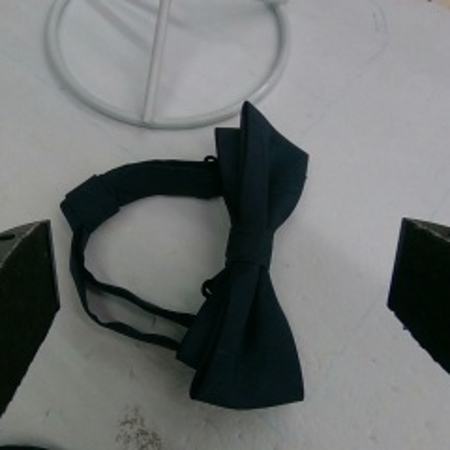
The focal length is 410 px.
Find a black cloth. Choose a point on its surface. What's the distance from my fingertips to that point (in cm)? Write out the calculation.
Where the fingertips would meet: at (211, 248), depth ~ 11.2 cm
Black cloth: at (237, 347), depth ~ 14.6 cm
Forward = object depth - fingertip depth = 14.6 - 11.2 = 3.4 cm
Right of the fingertips ~ 1.2 cm
Down from the fingertips ~ 3.8 cm
Distance = sqrt(forward**2 + right**2 + down**2) = sqrt(3.4**2 + 1.2**2 + 3.8**2) = 5.2 cm
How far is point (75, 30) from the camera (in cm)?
23.0
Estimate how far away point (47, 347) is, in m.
0.166
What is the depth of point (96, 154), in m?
0.201
